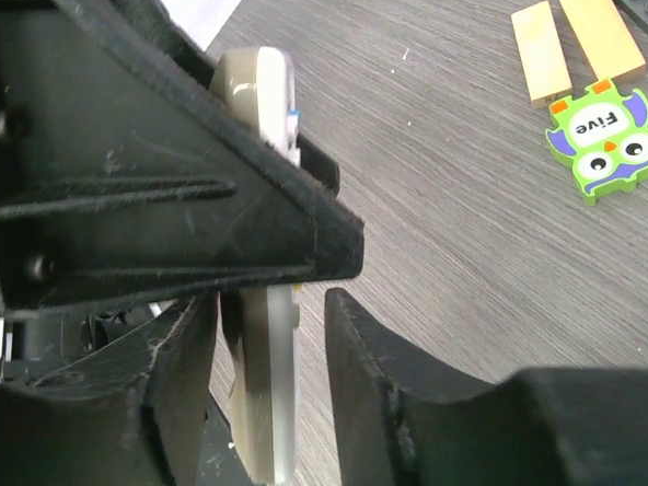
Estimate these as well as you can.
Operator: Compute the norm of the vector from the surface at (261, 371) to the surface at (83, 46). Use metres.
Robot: 0.09 metres or so.
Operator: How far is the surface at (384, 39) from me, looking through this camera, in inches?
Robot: Approximately 17 inches.
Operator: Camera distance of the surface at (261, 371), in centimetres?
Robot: The camera is 13 centimetres from the surface at (261, 371).
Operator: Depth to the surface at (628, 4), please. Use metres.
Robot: Approximately 0.32 metres.
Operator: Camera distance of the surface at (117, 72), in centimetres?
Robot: Maybe 9 centimetres.
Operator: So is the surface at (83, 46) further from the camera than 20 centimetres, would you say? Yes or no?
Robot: no
